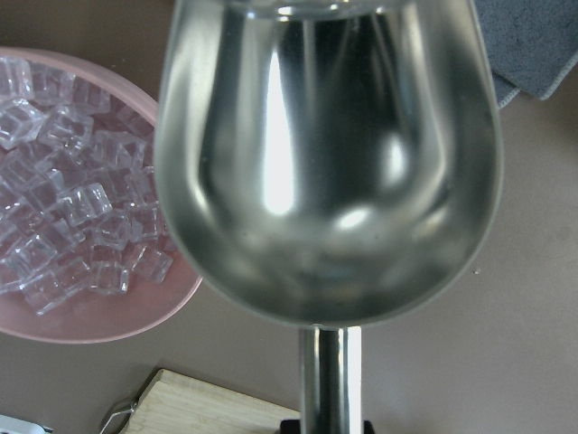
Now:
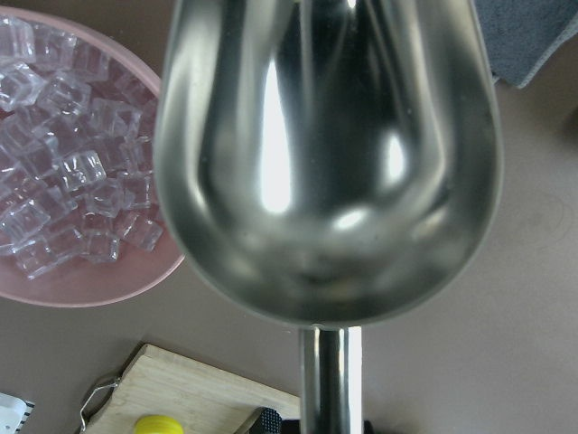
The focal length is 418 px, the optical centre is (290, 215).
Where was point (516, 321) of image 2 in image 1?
[544, 337]
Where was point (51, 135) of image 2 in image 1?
[55, 169]
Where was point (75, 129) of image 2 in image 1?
[78, 162]
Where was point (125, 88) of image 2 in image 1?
[128, 118]
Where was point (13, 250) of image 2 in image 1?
[21, 287]
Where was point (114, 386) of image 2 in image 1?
[131, 412]
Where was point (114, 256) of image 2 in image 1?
[124, 288]
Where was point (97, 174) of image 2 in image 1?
[103, 206]
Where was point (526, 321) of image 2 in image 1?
[556, 337]
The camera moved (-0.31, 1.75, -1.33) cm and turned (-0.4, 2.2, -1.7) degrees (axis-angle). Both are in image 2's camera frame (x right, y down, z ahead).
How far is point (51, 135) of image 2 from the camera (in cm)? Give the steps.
Same point in image 1: (55, 169)
Lens distortion: small
With the camera's turn undone = (55, 169) rotated by (0.4, -2.2, 1.7) degrees = (35, 158)
Shift in y = 158 - 135 = 23 px
Pixels from centre = 158 - 215 = -57 px
Depth = (focal length * move down - pixels from centre * move ahead) / shift = (418 * 1.75 - (-57) * (-1.33)) / 23 = (731.5 - 75.81) / 23 = 655.69 / 23 = 28.5 cm
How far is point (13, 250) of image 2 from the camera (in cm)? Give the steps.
Same point in image 1: (21, 287)
Lens distortion: small
With the camera's turn undone = (21, 287) rotated by (0.4, -2.2, 1.7) degrees = (-4, 277)
Shift in y = 277 - 250 = 27 px
Pixels from centre = 277 - 215 = 62 px
Depth = (focal length * move down - pixels from centre * move ahead) / shift = (418 * 1.75 - 62 * (-1.33)) / 27 = (731.5 - (-82.46)) / 27 = 813.96 / 27 = 30.1 cm
